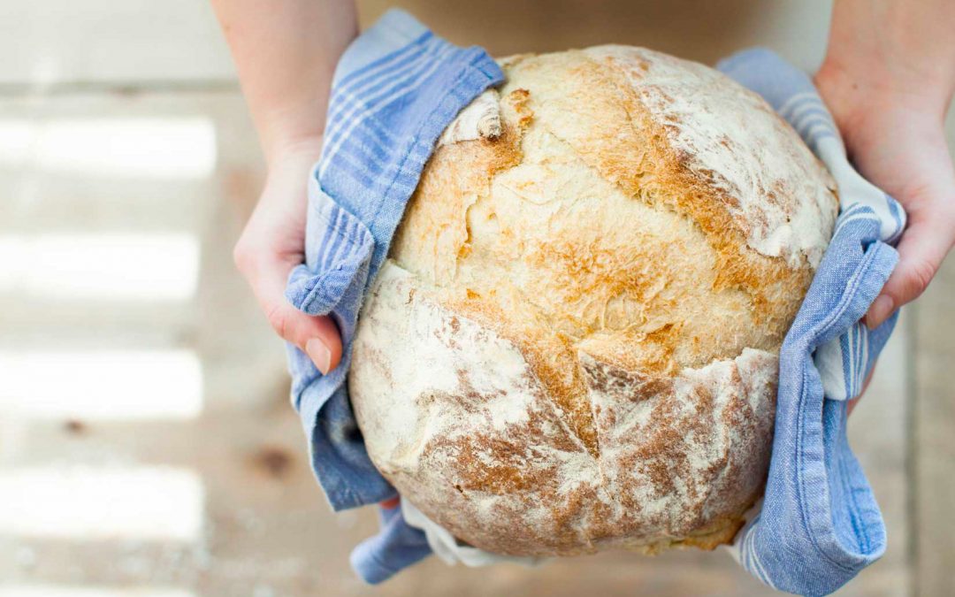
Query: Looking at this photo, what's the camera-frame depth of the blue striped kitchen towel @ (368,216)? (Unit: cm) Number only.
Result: 57.4
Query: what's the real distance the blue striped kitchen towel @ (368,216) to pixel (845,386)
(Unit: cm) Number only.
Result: 23.8
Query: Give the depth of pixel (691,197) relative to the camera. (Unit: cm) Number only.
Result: 55.3
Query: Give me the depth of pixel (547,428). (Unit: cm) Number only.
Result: 55.0
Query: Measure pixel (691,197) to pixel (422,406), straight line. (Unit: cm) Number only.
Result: 15.8
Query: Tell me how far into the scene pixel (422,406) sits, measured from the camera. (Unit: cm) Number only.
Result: 56.9
